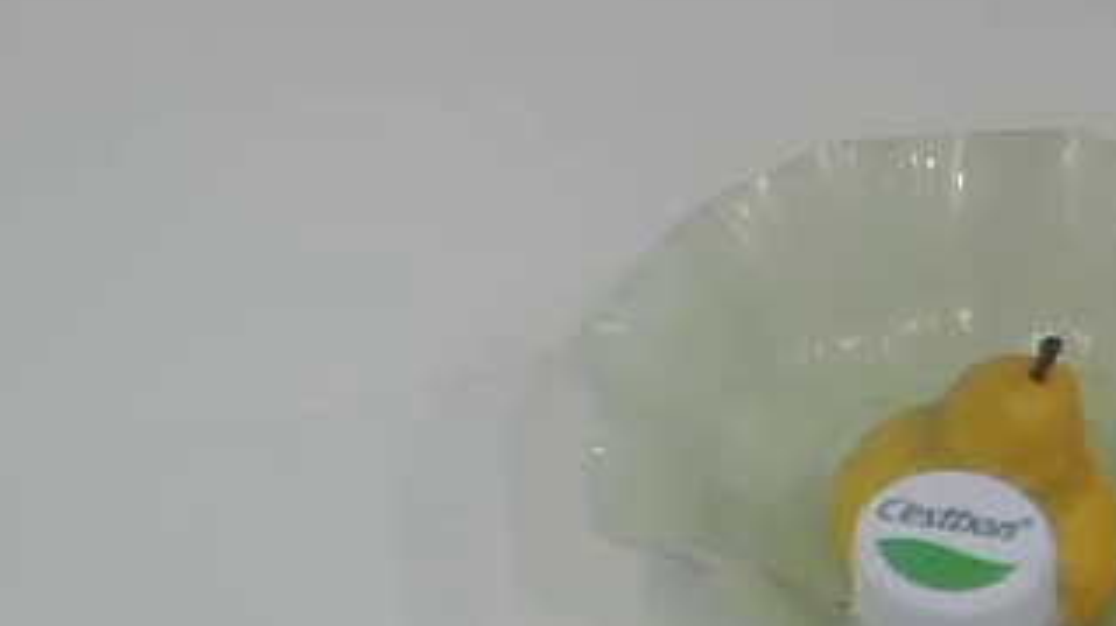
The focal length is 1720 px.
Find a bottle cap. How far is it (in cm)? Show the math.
Location: (953, 550)
Endpoints: (855, 573), (1054, 573)
Apparent size = 1054 - 855 = 199 px
Real size ~ 3.1 cm
Distance from the camera = focal length * real size / apparent size = 1720 * 3.1 / 199 = 26.8 cm
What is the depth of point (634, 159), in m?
0.679
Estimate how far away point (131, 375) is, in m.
0.646
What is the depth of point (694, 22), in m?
0.739
